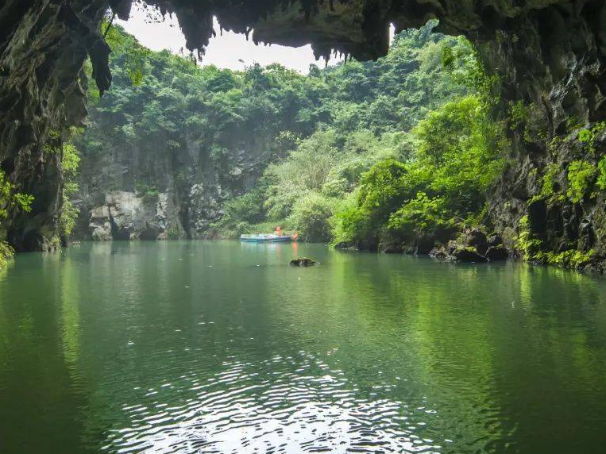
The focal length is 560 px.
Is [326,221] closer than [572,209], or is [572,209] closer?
[572,209]

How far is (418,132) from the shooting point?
2959cm

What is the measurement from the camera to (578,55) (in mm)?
16127

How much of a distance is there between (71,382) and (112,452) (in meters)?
1.93

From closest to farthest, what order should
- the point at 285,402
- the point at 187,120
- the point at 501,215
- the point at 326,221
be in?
1. the point at 285,402
2. the point at 501,215
3. the point at 326,221
4. the point at 187,120

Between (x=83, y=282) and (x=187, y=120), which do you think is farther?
(x=187, y=120)

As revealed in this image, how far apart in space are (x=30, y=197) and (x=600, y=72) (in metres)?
20.8

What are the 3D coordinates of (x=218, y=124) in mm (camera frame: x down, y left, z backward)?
(-10436, 8638, -56362)

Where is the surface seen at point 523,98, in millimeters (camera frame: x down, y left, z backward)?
(-4675, -7982, -20937)

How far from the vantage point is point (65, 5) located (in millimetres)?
14361

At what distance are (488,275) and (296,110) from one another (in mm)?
44465

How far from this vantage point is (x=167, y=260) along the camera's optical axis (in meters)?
24.0

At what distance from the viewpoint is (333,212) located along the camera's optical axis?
4012 cm

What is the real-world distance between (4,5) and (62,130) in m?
15.8

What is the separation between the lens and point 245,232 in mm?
53372

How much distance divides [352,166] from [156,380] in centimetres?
3679

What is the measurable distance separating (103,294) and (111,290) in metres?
0.90

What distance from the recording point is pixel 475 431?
469cm

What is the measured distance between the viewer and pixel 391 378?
6151 mm

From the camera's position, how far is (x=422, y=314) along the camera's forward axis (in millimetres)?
9985

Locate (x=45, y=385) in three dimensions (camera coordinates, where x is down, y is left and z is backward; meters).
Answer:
(1.62, 2.63, -5.65)

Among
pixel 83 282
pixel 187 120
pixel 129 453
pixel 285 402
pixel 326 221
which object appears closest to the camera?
pixel 129 453

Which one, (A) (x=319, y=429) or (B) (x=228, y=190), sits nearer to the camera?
(A) (x=319, y=429)
